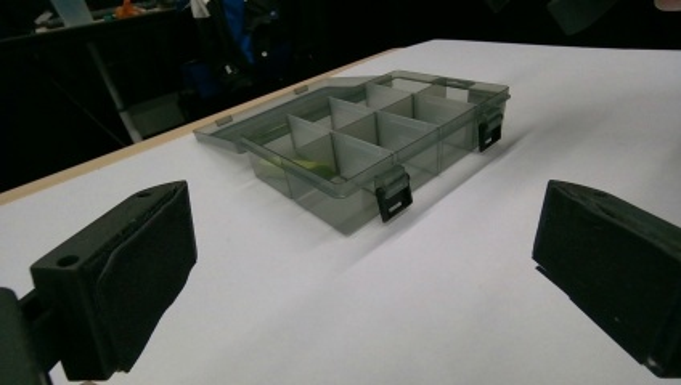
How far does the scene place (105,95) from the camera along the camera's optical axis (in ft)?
5.182

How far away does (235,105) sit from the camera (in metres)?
1.054

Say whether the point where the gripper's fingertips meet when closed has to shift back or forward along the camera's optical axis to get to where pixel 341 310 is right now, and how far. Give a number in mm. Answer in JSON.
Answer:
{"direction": "forward", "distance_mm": 70}

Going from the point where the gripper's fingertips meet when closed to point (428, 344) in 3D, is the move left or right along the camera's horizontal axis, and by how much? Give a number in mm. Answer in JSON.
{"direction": "right", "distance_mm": 30}

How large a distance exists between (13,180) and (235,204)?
1.820 m

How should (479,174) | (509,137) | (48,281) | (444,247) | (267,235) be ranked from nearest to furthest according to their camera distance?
(48,281)
(444,247)
(267,235)
(479,174)
(509,137)

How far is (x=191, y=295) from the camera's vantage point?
20.4cm

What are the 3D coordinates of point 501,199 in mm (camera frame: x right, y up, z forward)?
(113, -5, 243)

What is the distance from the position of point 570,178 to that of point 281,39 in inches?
39.09

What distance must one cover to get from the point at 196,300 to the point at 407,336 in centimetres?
12.0

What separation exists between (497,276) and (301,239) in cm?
12.1

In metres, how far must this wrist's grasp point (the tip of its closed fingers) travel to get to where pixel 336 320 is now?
0.092

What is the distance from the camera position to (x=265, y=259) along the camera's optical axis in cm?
22.2

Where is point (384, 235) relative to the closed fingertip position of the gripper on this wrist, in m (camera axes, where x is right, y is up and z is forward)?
(0.019, -0.025, 0.115)

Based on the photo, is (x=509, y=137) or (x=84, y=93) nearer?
(x=509, y=137)

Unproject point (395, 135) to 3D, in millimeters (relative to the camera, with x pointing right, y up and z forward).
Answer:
(45, 47, 285)

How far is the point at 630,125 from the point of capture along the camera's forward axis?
30.9 cm

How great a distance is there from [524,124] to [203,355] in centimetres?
33.1

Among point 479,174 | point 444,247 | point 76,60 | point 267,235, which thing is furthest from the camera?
point 76,60

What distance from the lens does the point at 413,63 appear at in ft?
1.887

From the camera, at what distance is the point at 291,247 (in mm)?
229

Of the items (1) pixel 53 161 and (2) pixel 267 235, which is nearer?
(2) pixel 267 235

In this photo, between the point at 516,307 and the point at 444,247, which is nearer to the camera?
the point at 516,307

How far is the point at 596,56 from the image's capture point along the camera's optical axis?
49.1 cm

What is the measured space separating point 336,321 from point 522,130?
10.26 inches

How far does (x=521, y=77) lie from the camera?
0.451 m

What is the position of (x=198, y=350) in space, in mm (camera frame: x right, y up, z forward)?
(-71, -78, 172)
